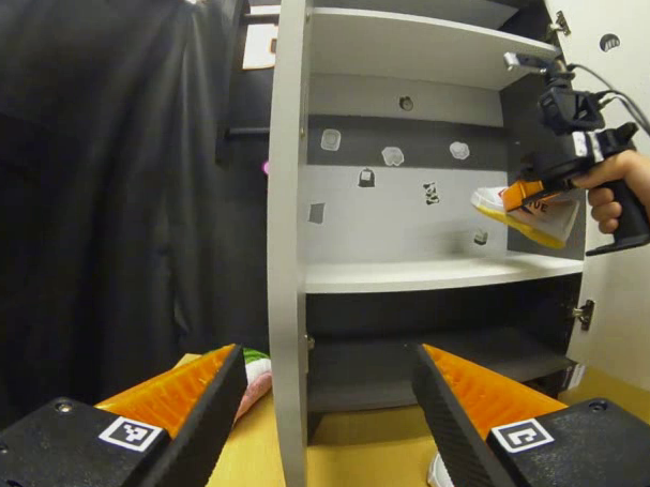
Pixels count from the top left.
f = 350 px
The actual distance between the surface at [556, 44] and the surface at [482, 72] is close to 0.19 meters.
The actual distance between the surface at [361, 60] and the surface at [358, 438] is close to 0.77 meters.
The actual distance between the surface at [205, 165] and the surface at [379, 189] is close to 0.61 meters.
In terms of distance to the camera, between the surface at [361, 60] and the surface at [358, 438] the larger belongs to the surface at [361, 60].
From the lens, the surface at [379, 189] is about 0.69 meters away.
Seen from the camera, the surface at [556, 44] lies at a depth of 0.42 meters.
